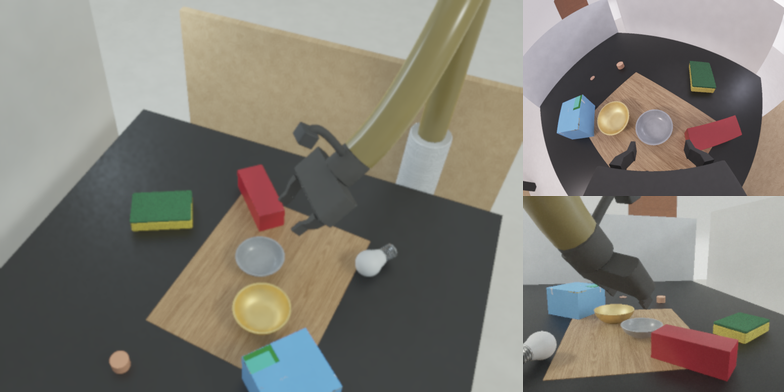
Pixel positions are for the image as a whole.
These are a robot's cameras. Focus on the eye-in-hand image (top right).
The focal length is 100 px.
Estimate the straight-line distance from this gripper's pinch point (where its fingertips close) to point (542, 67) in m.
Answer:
0.73

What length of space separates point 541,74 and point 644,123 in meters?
0.68

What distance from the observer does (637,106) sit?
0.29 meters

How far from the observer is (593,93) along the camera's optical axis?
1.132ft

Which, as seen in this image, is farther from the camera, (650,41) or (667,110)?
(650,41)

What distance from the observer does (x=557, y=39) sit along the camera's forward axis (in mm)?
343

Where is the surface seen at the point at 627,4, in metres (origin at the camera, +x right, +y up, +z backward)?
(-0.178, 0.653, -0.494)

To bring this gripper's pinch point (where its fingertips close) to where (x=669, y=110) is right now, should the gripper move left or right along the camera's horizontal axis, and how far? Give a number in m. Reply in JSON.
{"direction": "right", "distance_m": 0.031}

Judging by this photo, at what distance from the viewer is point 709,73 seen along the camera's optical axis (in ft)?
0.93

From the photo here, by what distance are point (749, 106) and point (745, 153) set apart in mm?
149

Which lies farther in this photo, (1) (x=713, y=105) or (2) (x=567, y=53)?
(2) (x=567, y=53)

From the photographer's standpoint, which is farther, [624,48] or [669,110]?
[624,48]

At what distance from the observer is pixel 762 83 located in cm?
91.6

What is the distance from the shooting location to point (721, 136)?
0.17 meters

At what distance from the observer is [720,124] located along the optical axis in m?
0.18

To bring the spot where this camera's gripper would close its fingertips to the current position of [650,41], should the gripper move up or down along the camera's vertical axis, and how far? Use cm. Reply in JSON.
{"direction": "up", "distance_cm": 36.8}

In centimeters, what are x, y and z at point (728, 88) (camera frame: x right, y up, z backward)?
(24.5, 3.0, -27.5)

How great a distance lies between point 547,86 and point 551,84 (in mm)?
29

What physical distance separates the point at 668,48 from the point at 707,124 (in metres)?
0.37

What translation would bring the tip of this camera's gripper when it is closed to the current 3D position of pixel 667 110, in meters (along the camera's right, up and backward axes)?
(0.025, 0.037, -0.129)

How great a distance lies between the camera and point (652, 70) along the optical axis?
35.9cm

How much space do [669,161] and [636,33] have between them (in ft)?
2.78

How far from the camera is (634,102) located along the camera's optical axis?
0.29m

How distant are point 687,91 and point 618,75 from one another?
25.4 cm

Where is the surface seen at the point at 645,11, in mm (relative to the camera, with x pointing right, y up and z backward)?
(-51, 549, -495)
